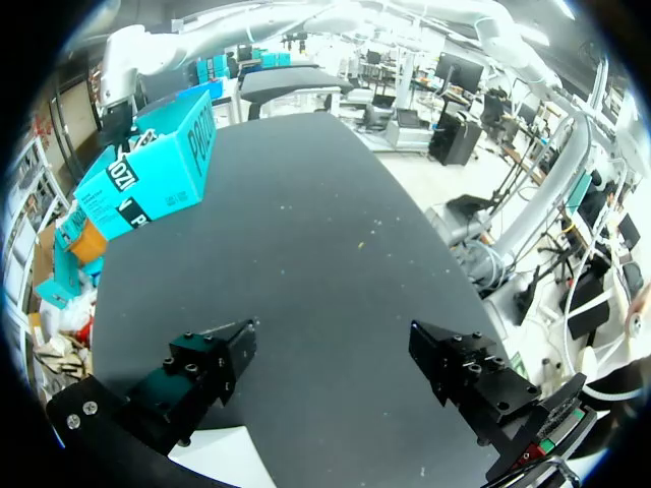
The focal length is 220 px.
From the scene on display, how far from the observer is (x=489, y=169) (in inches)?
83.59

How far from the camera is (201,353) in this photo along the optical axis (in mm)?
61

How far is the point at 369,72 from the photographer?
115.34 inches

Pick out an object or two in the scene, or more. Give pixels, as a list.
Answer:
- shoebox (154, 168)

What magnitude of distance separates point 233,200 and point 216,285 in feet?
0.565

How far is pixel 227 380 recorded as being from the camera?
0.070 meters

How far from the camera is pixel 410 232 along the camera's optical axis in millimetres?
347

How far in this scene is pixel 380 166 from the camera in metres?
0.460

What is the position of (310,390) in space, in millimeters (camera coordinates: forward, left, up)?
(204, 24, -158)

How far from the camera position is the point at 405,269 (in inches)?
11.96

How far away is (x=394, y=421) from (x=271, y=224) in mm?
333

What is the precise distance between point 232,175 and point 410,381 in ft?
1.606

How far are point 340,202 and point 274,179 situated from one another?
0.479 ft

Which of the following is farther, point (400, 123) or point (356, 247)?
point (400, 123)

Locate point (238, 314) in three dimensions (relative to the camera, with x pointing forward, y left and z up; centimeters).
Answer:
(25.0, 12.0, -8.3)

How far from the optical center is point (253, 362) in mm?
217

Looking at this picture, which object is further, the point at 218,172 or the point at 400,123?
the point at 400,123

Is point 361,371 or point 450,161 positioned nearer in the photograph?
point 361,371
